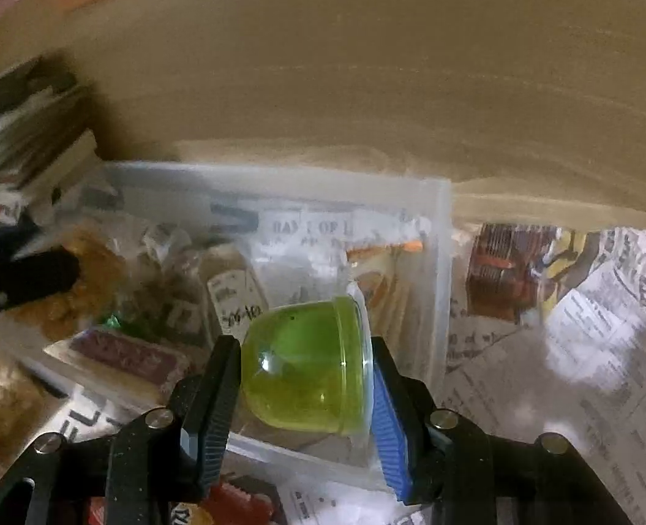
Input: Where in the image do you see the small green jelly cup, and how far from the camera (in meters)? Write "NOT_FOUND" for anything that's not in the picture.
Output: [308, 365], 0.108m
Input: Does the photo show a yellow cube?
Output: no
